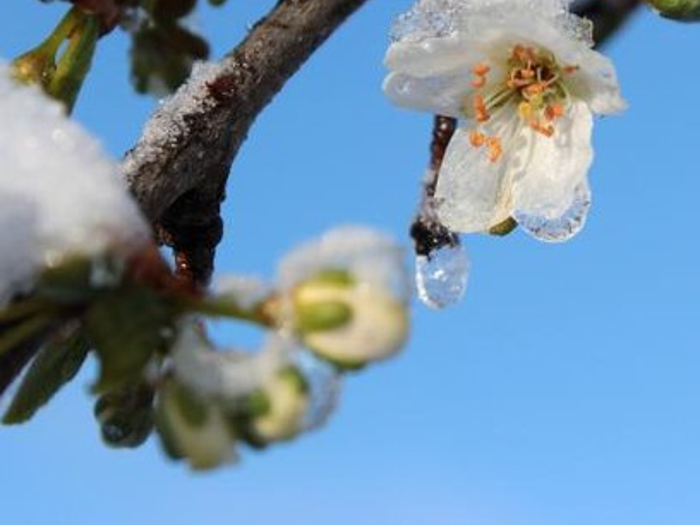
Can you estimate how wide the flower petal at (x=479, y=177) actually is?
0.6 centimetres
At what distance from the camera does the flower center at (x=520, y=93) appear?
20.8 centimetres
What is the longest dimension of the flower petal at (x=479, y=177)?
1.1 centimetres
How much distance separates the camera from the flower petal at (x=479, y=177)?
20.2 centimetres
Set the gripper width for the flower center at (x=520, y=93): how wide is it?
1.1 centimetres
